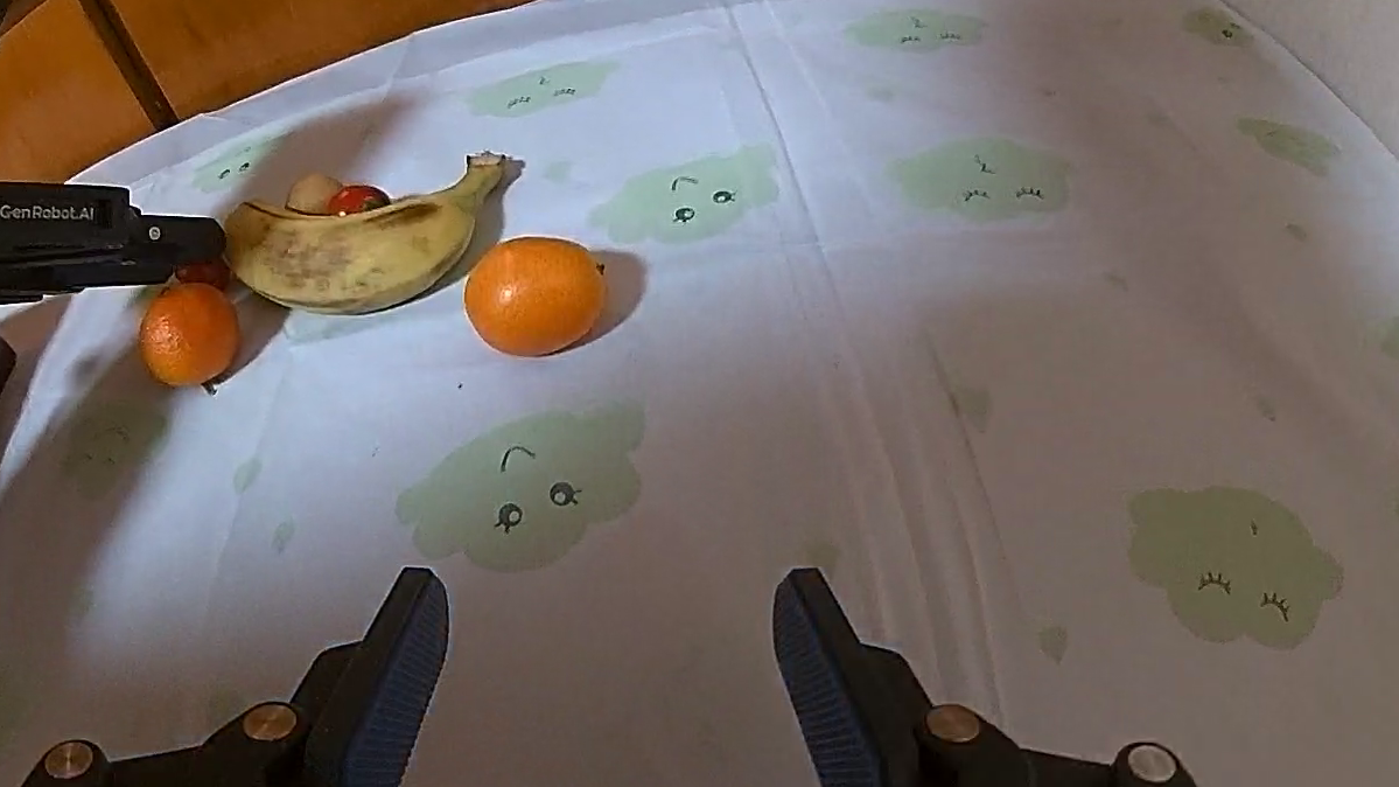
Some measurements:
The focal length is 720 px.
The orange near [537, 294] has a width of 4.0 centimeters.
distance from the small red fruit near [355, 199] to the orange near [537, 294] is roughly 10.7 centimeters
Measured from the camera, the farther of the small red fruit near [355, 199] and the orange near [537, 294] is the small red fruit.
